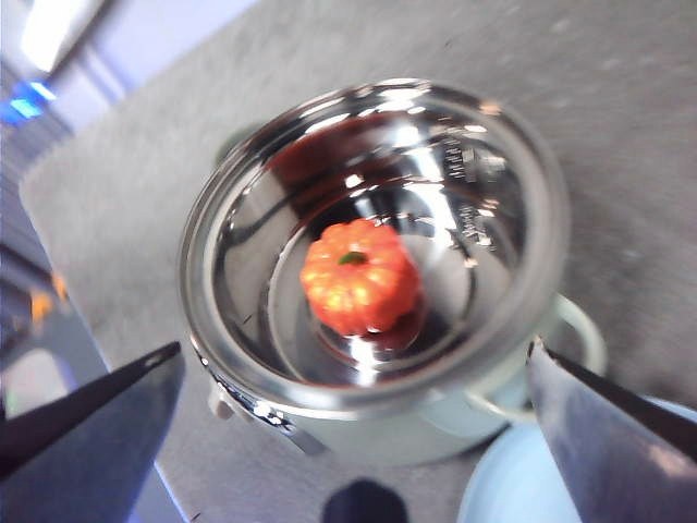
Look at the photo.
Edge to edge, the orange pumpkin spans 0.070 m.
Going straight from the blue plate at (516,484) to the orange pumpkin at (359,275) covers 0.168 m.
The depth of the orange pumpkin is 0.308 m.
